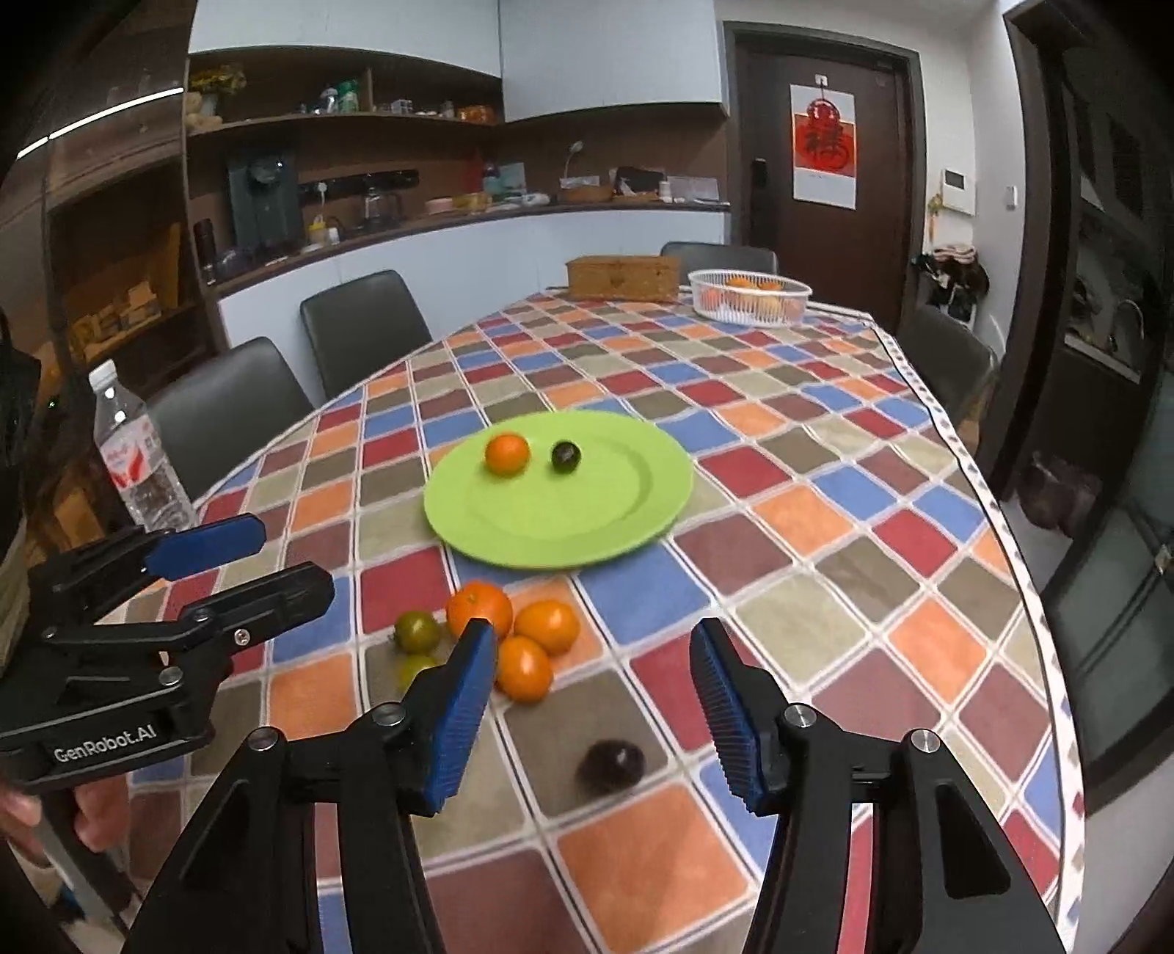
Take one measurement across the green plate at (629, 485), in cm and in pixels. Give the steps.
Physical span ≈ 21.7 cm
Edges: (425, 489), (690, 489)
Span in the image = 690 - 425 = 265 px
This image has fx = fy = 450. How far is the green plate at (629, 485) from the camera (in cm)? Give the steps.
Depth = focal length * physical span / span in the image = 450 * 21.7 / 265 = 36.8 cm
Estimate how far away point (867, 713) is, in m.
0.202
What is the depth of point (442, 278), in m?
1.405
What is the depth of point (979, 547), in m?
0.289
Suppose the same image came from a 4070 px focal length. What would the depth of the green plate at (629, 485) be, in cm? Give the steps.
Depth = focal length * physical span / span in the image = 4070 * 21.7 / 265 = 333.3 cm
